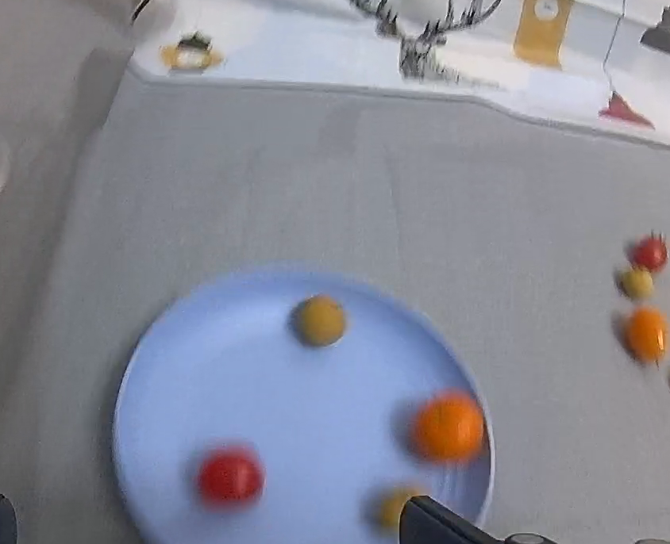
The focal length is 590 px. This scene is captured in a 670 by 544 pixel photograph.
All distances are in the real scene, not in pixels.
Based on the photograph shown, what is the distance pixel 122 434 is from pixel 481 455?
0.18 meters

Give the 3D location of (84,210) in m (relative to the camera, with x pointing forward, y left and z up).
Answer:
(0.357, 0.160, 0.043)

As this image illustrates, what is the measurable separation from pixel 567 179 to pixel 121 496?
0.45 m

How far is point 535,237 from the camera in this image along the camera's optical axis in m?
0.45

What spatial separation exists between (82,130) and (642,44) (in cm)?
63.3

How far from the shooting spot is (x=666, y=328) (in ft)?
1.29

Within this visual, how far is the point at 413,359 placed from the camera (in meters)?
0.33

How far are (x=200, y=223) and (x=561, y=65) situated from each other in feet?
1.60

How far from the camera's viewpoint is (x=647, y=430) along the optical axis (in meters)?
0.36

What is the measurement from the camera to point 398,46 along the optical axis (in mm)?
591

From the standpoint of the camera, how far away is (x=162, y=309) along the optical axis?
328mm

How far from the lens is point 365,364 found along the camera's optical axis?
1.076 feet

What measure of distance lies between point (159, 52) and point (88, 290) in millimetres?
284

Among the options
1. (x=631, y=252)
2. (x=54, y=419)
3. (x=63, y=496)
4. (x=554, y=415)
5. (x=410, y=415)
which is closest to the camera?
(x=63, y=496)

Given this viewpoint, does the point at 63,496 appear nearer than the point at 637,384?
Yes

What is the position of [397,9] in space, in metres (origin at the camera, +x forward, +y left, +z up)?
(0.587, -0.077, 0.281)

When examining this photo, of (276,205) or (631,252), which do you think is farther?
(631,252)

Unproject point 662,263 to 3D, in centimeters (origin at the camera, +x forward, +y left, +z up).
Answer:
(45.5, -28.5, 1.7)

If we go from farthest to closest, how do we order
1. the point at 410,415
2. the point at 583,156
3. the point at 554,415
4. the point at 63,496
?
the point at 583,156, the point at 554,415, the point at 410,415, the point at 63,496

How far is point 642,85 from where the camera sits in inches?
25.30

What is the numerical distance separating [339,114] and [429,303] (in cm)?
19.8

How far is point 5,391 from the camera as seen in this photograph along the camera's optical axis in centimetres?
24.2

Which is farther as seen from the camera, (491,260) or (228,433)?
(491,260)
